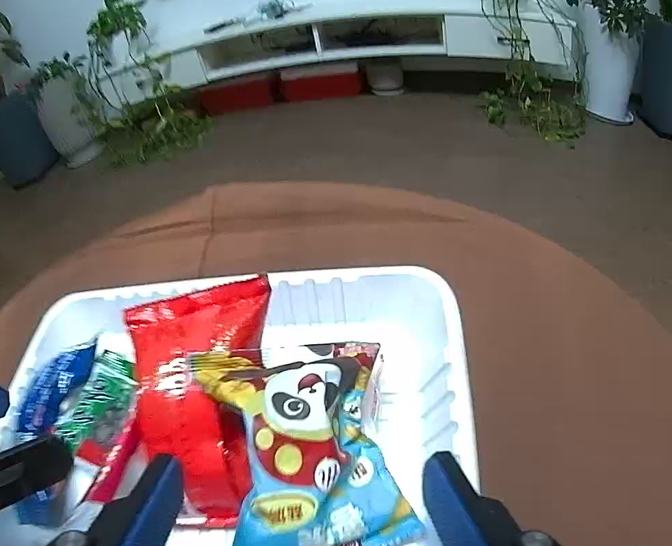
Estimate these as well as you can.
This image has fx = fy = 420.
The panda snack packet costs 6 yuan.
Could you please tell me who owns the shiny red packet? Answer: Sorry, the photo can't show that.
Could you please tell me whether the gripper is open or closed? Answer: It is open.
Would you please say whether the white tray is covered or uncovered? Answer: The white tray is uncovered, with its contents in view.
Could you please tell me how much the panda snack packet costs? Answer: The panda snack packet costs 6 yuan.
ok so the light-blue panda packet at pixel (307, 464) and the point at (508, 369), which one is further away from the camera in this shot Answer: the point at (508, 369)
